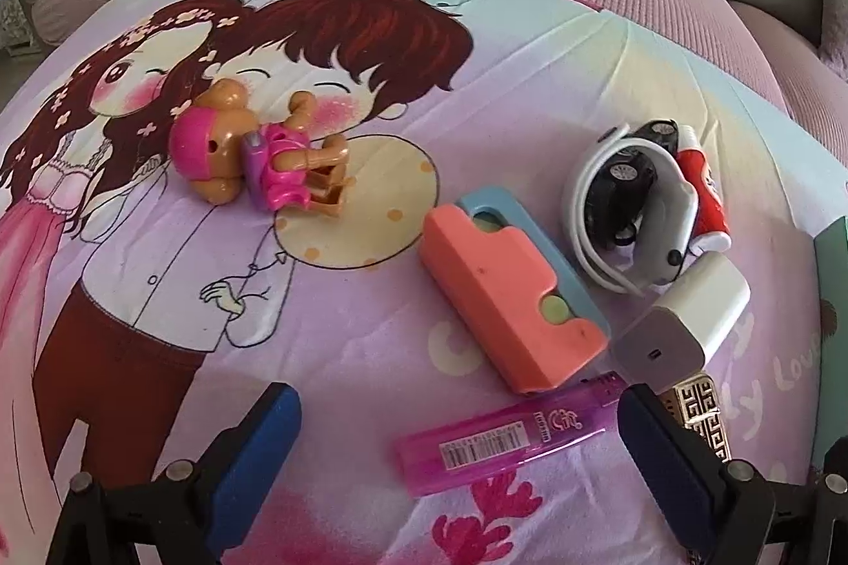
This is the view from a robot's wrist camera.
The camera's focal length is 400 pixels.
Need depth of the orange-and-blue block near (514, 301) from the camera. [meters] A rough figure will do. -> 0.12m
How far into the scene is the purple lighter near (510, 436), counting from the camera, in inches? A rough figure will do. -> 4in
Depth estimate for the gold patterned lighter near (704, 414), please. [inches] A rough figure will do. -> 5in
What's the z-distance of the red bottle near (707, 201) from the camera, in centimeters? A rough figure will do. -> 15cm
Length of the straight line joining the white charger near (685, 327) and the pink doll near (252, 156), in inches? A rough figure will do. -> 6in
